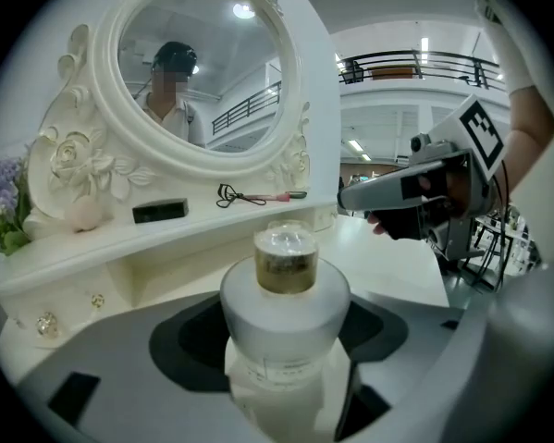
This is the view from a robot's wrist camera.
Q1. How far is pixel [199, 181] located from pixel [371, 115]?
A: 3218mm B: 6260mm
A1. A

Q2. does the camera sit more than 60mm from pixel [387, 178]
A: No B: Yes
A2. B

Q3. Estimate depth: pixel [333, 110].
A: 3889mm B: 592mm C: 2077mm D: 1109mm
A3. B

Q4. Guess how far pixel [332, 189] is from the lens.
A: 261mm B: 720mm C: 433mm
A4. B

Q5. Guess how far pixel [332, 118] is from the lens.
A: 396mm B: 1348mm C: 896mm D: 595mm
A5. D

Q6. Judge whether pixel [388, 199] lies more than 200mm away from the camera.
A: No B: Yes
A6. A

Q7. Checking: how far is pixel [199, 181] from my camera right now?
A: 113mm B: 224mm C: 28mm D: 57mm
A7. B

Q8. the depth at pixel [371, 115]?
A: 1936mm B: 1306mm
A8. A

